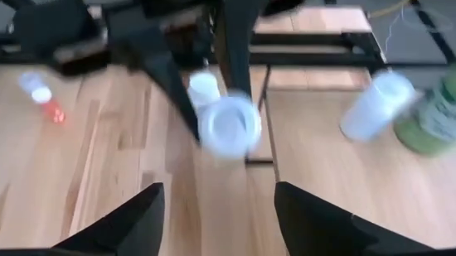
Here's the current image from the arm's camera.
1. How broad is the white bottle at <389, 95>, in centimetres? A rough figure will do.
3 cm.
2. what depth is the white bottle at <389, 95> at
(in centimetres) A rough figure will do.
21 cm.
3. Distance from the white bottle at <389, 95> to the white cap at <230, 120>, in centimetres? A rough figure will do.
15 cm.
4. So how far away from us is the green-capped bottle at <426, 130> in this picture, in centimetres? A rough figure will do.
23 cm.
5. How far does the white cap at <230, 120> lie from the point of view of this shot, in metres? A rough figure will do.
0.14 m.
